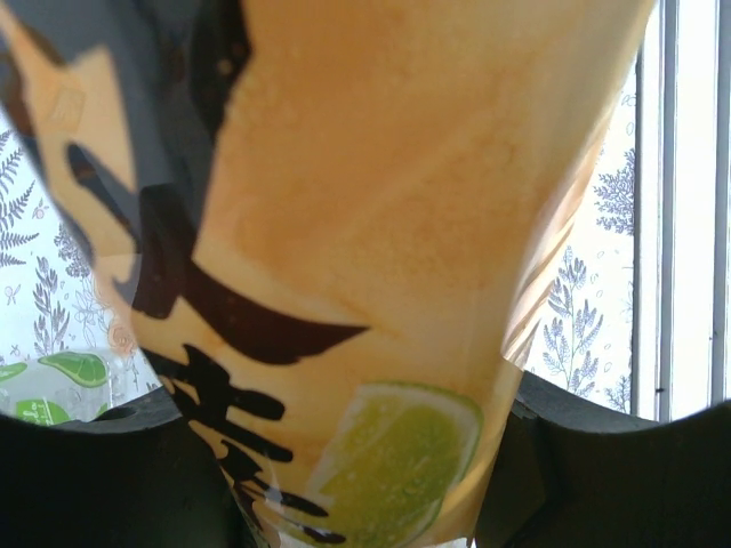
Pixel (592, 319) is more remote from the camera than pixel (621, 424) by 22.0 cm.
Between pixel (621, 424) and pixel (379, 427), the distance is 3.7 cm.
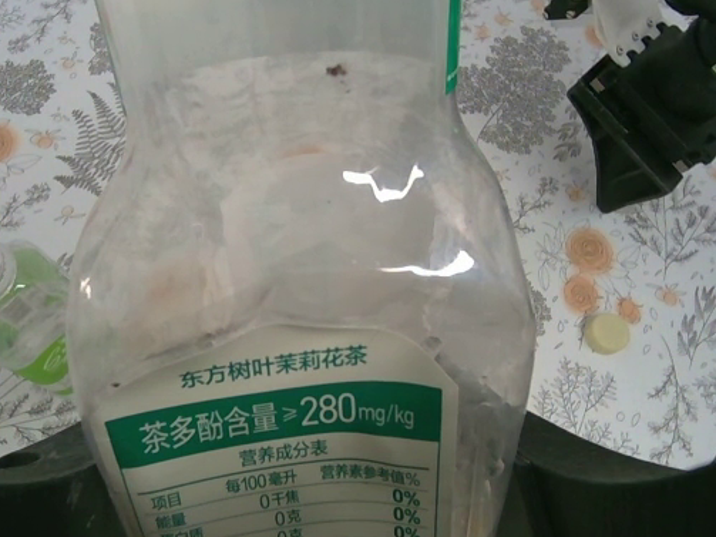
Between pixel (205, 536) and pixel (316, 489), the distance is 1.7 cm.
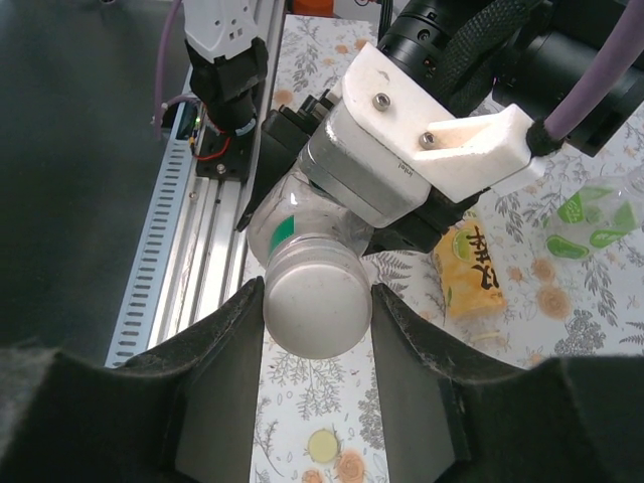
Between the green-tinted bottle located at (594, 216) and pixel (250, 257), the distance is 38.6 cm.
